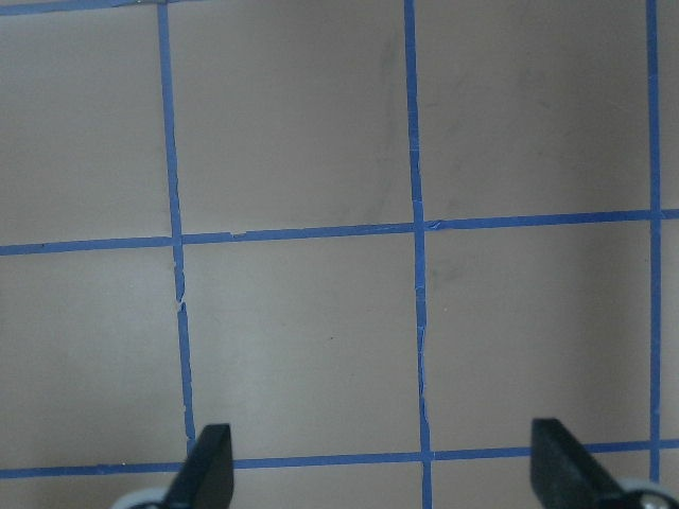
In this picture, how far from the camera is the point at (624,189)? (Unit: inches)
19.1 in
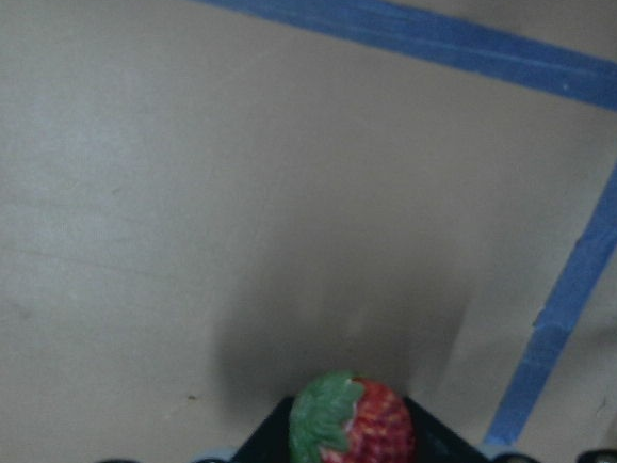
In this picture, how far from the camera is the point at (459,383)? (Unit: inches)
5.5 in
